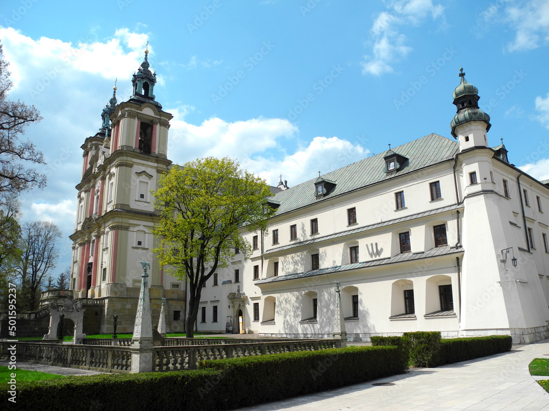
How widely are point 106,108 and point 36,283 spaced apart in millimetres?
26234

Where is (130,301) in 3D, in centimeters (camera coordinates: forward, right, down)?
(4091, -1426, 948)

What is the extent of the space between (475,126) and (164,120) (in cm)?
3442

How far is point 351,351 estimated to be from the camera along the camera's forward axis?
12602 millimetres

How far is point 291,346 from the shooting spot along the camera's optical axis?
575 inches

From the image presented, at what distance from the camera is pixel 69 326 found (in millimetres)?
37344

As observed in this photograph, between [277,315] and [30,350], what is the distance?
2153cm

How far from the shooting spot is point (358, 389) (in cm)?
1127

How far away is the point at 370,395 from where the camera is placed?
10250 millimetres

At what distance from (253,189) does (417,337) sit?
63.6 ft

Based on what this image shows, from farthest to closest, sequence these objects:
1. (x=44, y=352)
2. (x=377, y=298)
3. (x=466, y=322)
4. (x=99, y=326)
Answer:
(x=99, y=326), (x=377, y=298), (x=466, y=322), (x=44, y=352)

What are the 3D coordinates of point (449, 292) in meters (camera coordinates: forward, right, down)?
(25.06, 10.64, 5.28)

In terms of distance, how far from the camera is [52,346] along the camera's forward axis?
624 inches

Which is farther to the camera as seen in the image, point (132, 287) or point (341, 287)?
point (132, 287)

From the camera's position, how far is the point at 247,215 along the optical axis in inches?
1259

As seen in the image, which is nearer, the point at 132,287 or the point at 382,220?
the point at 382,220

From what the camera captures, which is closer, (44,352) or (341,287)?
(44,352)

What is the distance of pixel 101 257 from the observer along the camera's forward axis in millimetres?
44375

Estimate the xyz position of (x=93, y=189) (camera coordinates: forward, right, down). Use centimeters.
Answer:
(5088, -2226, -199)

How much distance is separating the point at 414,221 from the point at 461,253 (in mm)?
3970

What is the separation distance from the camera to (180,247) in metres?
29.8

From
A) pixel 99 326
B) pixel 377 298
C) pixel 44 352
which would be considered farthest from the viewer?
pixel 99 326

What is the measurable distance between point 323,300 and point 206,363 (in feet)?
74.5
